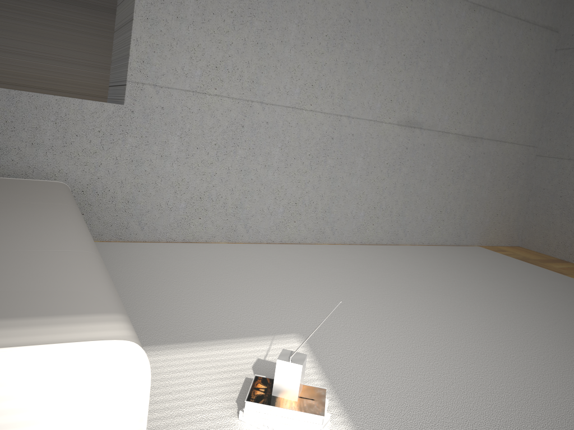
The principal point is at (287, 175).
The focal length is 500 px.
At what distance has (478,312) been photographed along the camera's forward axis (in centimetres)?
320

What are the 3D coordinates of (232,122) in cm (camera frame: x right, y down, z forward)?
(-44, -43, 398)

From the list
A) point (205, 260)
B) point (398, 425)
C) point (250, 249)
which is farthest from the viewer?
point (250, 249)

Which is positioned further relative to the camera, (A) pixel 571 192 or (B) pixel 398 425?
(A) pixel 571 192

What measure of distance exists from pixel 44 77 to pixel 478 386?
6.78 meters

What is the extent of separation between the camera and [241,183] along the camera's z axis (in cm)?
410

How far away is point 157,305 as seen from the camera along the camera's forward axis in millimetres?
2578

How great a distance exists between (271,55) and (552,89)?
3.54 meters

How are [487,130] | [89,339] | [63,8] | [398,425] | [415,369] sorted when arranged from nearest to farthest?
[89,339], [398,425], [415,369], [487,130], [63,8]

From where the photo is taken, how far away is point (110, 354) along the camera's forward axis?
102cm

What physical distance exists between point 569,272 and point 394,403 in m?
3.68

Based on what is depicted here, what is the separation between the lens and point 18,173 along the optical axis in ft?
10.9

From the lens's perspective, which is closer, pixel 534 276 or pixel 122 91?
pixel 122 91

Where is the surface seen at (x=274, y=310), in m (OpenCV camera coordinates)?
(-0.07, 0.75, 2.74)

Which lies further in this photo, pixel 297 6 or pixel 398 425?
pixel 297 6

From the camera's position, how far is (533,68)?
5.54 m

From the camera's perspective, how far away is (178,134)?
3.79 m

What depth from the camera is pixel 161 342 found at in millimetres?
2177

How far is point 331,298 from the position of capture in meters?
3.07

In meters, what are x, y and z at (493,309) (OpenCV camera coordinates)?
(1.37, 0.89, 3.29)

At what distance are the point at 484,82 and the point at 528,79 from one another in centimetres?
69

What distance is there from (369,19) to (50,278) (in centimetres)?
379

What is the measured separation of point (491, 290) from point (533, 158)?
2626mm
